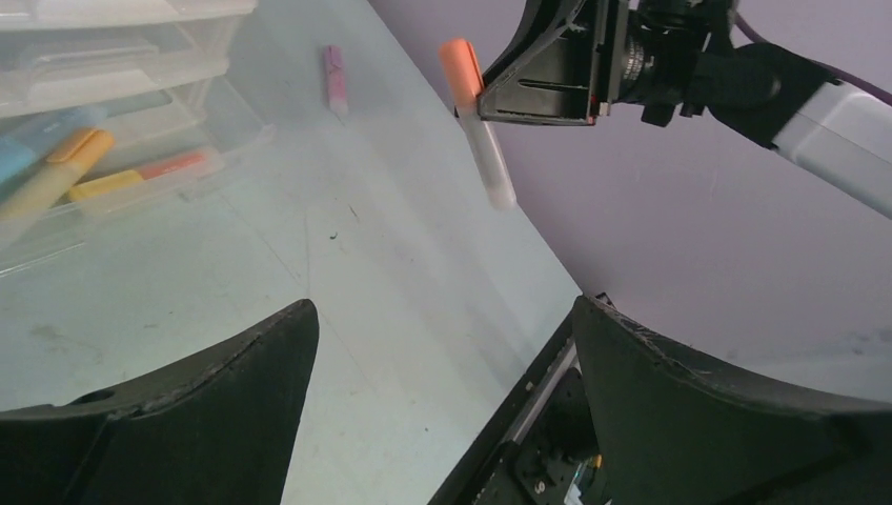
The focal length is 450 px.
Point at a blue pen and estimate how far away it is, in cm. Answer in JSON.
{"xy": [28, 142], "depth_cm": 30.5}
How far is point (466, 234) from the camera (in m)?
0.617
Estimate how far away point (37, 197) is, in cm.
29.8
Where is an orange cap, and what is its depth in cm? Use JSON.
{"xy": [460, 63], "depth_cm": 28.1}
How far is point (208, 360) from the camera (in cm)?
9.3
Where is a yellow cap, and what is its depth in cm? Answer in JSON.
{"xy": [87, 144], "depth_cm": 32.7}
